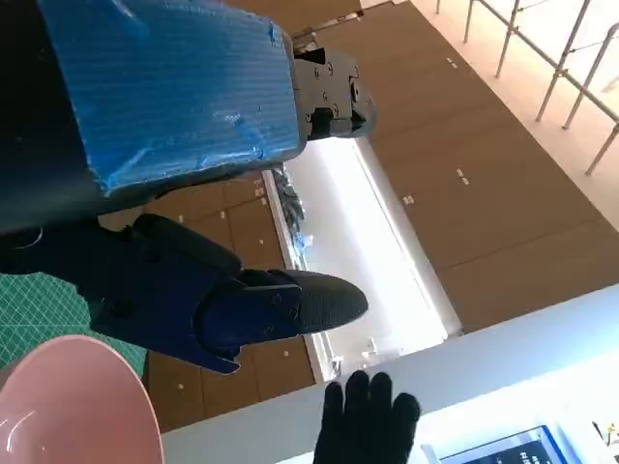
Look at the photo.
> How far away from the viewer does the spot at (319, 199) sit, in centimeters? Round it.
Somewhere near 270 cm.
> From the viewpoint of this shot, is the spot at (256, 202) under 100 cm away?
No.
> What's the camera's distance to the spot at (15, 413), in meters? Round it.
Around 0.30 m.
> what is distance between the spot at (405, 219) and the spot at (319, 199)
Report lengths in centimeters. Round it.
Close to 71 cm.
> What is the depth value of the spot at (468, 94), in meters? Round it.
It's 2.57 m away.
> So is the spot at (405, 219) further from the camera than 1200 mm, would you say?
Yes.
